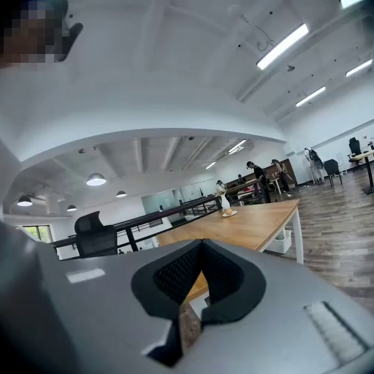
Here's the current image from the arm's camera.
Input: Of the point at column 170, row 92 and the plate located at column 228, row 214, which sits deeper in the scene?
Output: point at column 170, row 92
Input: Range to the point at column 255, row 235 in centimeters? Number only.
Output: 46
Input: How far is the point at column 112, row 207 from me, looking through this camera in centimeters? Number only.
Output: 570
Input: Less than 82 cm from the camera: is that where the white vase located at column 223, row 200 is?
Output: Nope
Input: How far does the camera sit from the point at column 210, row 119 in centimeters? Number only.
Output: 197
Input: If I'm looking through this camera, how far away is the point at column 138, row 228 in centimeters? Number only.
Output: 647
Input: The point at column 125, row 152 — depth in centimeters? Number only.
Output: 444
